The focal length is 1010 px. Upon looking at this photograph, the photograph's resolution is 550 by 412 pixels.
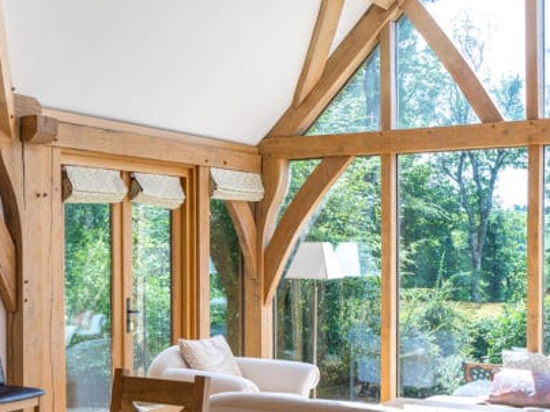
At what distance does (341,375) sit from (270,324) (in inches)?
30.1

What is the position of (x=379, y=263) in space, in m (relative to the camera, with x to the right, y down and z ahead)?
(0.86, 0.47, 8.35)

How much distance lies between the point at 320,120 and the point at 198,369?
2.77 metres

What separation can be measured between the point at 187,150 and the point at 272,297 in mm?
1648

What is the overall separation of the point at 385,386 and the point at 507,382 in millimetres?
1617

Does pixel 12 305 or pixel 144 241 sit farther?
pixel 144 241

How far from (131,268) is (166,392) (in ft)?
13.2

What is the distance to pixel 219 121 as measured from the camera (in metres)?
8.15

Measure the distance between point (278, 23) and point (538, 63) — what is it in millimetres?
1994

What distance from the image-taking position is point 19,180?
20.7ft

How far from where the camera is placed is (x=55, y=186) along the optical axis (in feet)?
21.8

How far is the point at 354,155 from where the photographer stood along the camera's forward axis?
27.7 feet

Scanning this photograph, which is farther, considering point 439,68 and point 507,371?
point 439,68

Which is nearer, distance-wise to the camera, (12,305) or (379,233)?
(12,305)

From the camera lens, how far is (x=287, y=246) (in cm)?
866

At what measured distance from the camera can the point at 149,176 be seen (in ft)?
24.9

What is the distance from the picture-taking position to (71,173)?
6774 mm

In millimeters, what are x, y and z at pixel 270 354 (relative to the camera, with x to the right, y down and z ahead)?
(-41, 1281, 8713)

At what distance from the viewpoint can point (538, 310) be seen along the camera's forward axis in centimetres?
747

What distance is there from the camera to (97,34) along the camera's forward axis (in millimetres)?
6418

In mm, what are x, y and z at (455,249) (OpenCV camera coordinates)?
(1430, 344, 7980)
